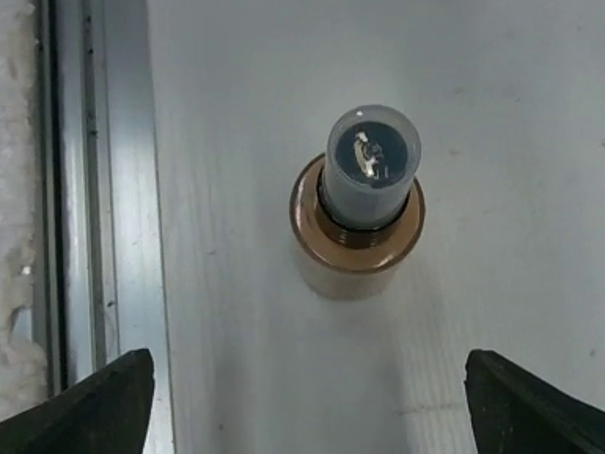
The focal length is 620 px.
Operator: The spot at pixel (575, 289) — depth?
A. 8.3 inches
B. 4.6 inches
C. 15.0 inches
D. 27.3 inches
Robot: A
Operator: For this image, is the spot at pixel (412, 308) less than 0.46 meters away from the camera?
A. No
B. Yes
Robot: B
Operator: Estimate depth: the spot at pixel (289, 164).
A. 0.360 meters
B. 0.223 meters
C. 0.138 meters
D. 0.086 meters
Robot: B
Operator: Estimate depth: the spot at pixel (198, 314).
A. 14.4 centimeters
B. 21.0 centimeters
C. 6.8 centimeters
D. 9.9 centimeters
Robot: B
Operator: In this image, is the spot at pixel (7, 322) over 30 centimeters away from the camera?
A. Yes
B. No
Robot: B
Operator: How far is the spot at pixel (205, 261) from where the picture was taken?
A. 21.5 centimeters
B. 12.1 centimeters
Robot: A
